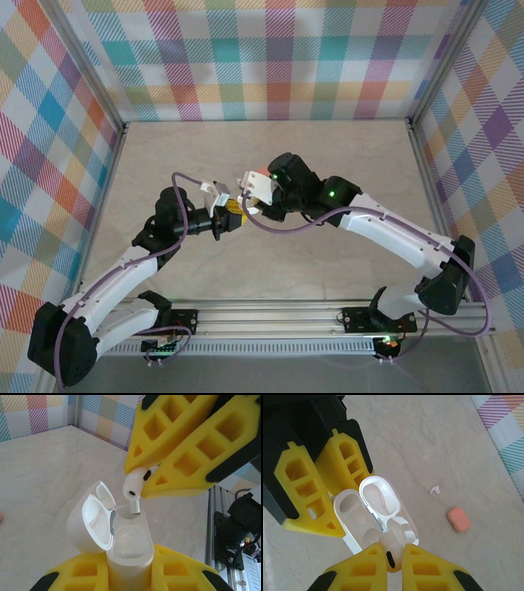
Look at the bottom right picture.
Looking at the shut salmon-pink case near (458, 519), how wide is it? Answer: Approx. 0.044 m
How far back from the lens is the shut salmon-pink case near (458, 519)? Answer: Approx. 0.390 m
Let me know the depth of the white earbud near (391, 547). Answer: Approx. 0.086 m
